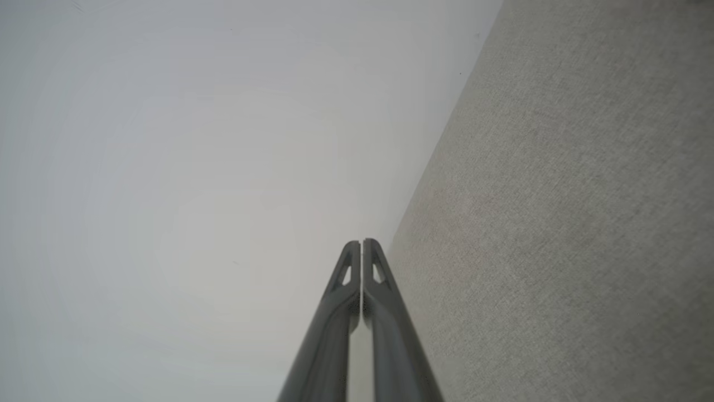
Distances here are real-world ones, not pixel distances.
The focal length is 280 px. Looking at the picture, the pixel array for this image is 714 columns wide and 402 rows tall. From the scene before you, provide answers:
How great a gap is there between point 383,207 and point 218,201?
1.012 feet

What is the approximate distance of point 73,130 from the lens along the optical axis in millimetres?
446

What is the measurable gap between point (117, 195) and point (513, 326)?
0.64 meters

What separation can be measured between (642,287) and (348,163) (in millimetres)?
415

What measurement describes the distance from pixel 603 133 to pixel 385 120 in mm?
347

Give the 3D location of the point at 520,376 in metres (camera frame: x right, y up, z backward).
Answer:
(0.109, -0.116, -0.175)

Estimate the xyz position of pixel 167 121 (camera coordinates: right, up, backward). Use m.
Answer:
(-0.313, 0.131, -0.447)

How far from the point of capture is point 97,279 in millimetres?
579

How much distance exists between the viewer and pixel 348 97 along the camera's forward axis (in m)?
0.46

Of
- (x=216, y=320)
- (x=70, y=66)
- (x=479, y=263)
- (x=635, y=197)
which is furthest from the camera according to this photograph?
(x=216, y=320)

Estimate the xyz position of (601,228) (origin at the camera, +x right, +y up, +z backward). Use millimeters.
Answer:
(136, -15, -147)

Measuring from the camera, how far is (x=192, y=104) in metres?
0.44

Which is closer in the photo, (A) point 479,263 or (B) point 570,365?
(B) point 570,365

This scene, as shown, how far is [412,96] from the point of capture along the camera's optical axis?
0.47m

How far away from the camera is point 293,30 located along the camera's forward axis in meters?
0.42

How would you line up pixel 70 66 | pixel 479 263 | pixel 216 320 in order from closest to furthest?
pixel 479 263
pixel 70 66
pixel 216 320

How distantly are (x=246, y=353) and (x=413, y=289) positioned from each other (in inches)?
20.25

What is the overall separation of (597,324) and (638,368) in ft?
0.08

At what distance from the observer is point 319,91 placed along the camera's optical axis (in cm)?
44.9

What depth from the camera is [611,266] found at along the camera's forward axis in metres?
0.14

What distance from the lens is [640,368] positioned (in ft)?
0.38

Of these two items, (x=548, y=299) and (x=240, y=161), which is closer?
(x=548, y=299)
